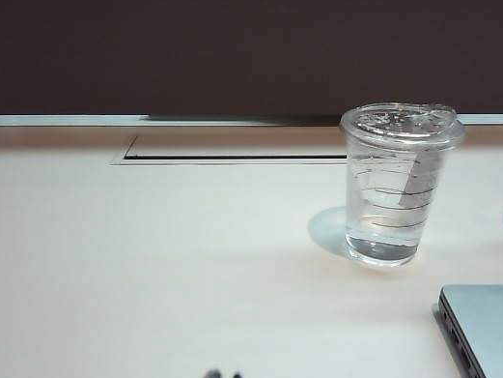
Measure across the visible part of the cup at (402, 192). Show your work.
Real size ≈ 14.0 cm
Endpoints: (402, 103), (402, 263)
Apparent size = 263 - 103 = 160 px
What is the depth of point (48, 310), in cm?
34.2
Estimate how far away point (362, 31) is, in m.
0.64
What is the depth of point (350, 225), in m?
0.40
